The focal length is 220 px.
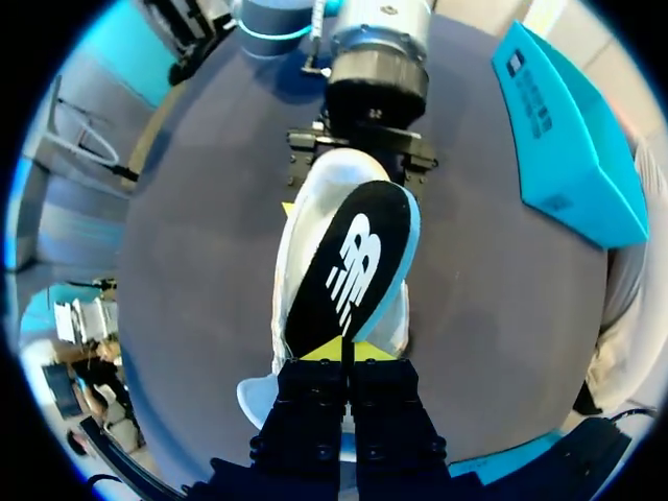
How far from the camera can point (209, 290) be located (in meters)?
0.230

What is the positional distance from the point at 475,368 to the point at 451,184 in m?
0.229

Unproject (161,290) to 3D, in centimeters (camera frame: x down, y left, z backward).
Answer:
(5.0, 27.5, -23.2)

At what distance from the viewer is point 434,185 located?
0.233 metres

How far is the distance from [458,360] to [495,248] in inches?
5.56

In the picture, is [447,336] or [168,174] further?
[168,174]

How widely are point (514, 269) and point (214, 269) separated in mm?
374

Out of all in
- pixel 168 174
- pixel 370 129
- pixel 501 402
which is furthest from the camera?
pixel 168 174

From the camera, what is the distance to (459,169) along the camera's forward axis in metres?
0.233

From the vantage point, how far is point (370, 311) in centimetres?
9.6

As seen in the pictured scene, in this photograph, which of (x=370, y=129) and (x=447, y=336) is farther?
(x=447, y=336)

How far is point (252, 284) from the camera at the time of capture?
0.229m

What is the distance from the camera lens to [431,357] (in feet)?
0.715

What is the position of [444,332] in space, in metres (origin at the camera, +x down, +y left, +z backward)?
(0.085, -0.107, -0.220)

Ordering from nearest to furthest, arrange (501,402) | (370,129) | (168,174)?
1. (370,129)
2. (501,402)
3. (168,174)

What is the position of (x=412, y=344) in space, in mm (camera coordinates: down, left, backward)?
(97, -70, -220)

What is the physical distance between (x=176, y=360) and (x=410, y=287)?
0.342 metres

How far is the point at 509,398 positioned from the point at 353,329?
31.1cm

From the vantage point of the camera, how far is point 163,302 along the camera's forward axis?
0.230 metres

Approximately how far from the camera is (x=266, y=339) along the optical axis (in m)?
0.224

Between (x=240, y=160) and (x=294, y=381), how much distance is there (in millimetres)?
270

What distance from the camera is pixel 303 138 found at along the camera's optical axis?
167 mm

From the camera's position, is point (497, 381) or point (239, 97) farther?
point (239, 97)
